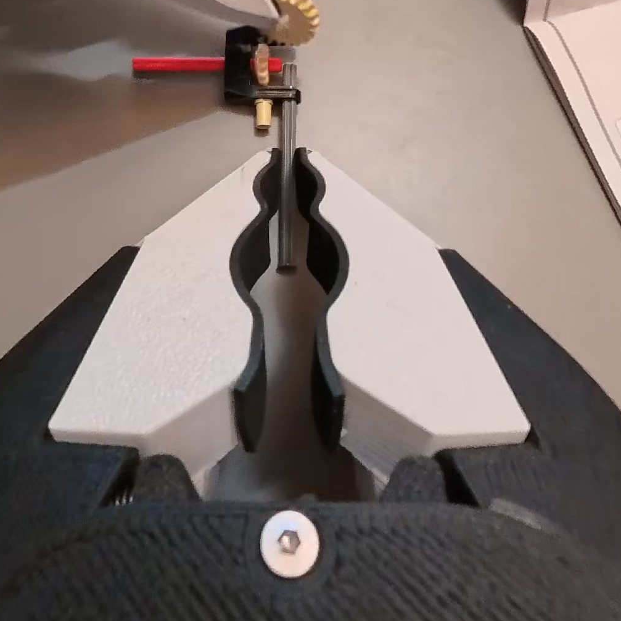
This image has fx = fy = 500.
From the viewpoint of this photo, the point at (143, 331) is 8 cm away.
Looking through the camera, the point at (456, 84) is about 15 cm away.
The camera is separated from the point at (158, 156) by 15 cm.
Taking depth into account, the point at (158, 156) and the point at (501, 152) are 11 cm apart.
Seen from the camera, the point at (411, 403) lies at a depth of 7 cm.
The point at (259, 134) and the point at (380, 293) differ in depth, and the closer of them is the point at (380, 293).
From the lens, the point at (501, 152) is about 15 cm away.
